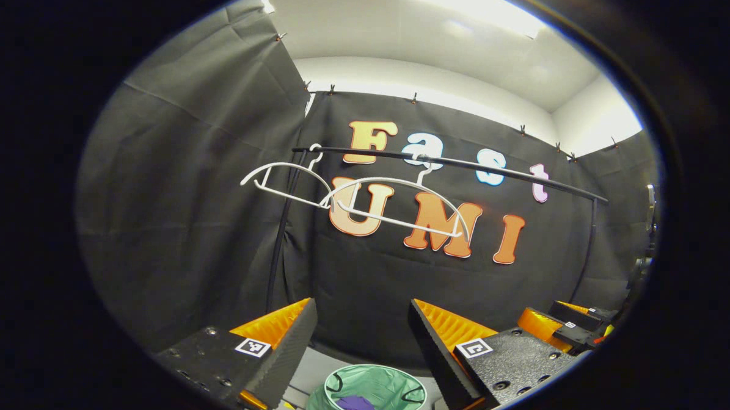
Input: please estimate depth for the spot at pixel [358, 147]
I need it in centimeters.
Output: 101.5 cm or so.
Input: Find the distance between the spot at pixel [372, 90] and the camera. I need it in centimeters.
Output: Approximately 109.5 cm.
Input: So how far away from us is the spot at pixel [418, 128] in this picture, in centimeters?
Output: Looks like 99.4 cm.
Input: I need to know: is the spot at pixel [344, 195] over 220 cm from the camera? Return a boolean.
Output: false
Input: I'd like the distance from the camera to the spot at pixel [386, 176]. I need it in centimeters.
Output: 95.9 cm.
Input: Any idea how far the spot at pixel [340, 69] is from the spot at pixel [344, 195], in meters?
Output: ~1.806 m
